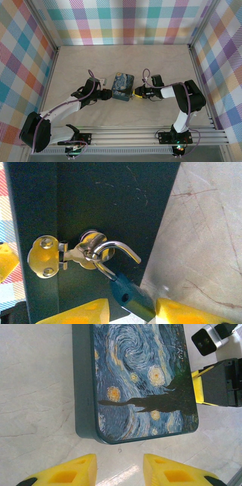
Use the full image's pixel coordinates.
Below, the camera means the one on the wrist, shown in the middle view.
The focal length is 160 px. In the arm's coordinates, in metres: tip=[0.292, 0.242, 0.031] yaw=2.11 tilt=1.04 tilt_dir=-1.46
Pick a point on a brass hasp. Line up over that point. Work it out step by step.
Brass hasp: at (45, 255)
Spot straight below the gripper: (132, 306)
Error right in the picture: about -0.002 m
Error up in the picture: about 0.034 m
Picture right, in the arm's axes = (cos(yaw), sin(yaw)) = (cos(2.11), sin(2.11)) = (-0.513, 0.858)
Picture up, in the arm's axes = (-sin(yaw), cos(yaw)) = (-0.858, -0.513)
Move = error right * picture right + error up * picture up = -0.002 * (-0.513, 0.858) + 0.034 * (-0.858, -0.513) = (-0.028, -0.019) m
Target = tip + move = (0.292, 0.242) + (-0.028, -0.019) = (0.264, 0.223) m
Distance to move = sqrt((-0.028)^2 + (-0.019)^2) = 0.034 m
Lined up to begin with (within 0.02 m)? 0.034 >= 0.02, so no
